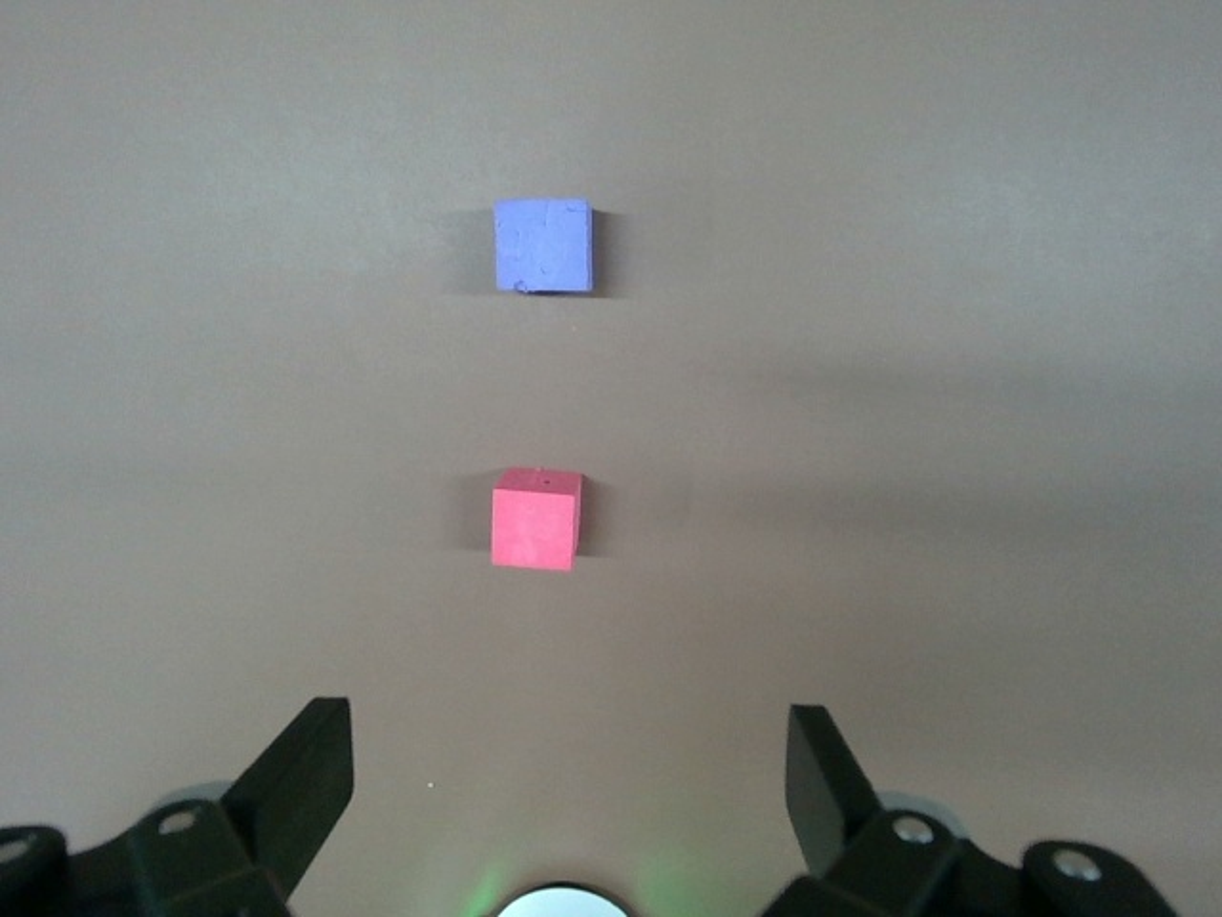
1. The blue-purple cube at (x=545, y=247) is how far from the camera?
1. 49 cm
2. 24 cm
1
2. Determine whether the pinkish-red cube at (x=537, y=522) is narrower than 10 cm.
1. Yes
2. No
1
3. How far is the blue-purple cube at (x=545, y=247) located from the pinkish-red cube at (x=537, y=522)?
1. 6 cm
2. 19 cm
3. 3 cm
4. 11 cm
2
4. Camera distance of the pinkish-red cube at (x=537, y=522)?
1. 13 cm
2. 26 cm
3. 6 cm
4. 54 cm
4
